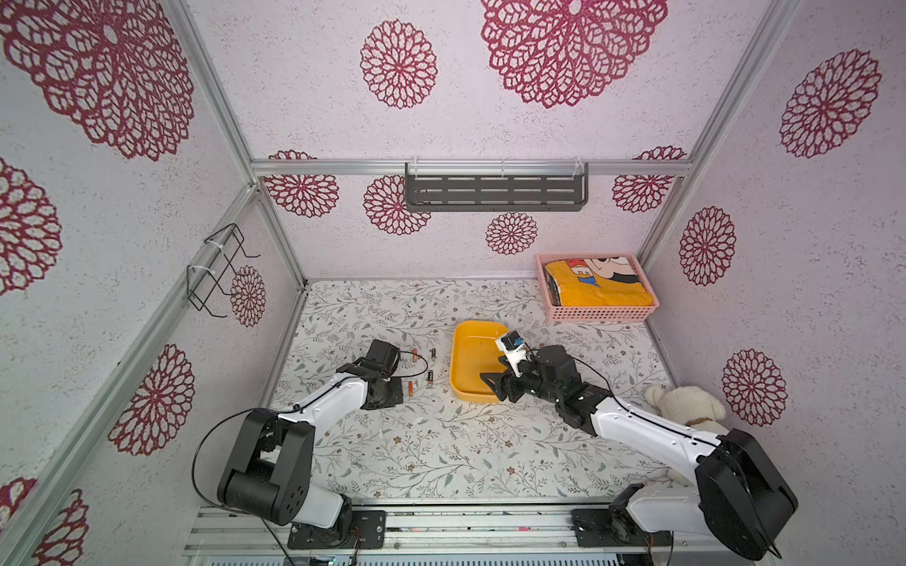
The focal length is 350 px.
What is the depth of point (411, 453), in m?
0.86
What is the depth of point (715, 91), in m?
0.83
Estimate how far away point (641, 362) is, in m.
1.03
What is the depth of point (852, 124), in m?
0.59
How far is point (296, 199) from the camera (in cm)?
104.2
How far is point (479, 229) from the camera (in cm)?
113.8
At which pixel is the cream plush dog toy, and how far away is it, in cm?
(696, 407), 85.1 cm
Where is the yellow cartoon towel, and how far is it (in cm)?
(599, 281), 113.5 cm
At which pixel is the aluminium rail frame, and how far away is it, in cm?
(359, 533), 74.8 cm
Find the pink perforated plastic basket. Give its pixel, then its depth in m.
(577, 287), 1.087 m
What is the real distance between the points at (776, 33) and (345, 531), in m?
1.33
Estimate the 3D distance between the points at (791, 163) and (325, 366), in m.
1.18
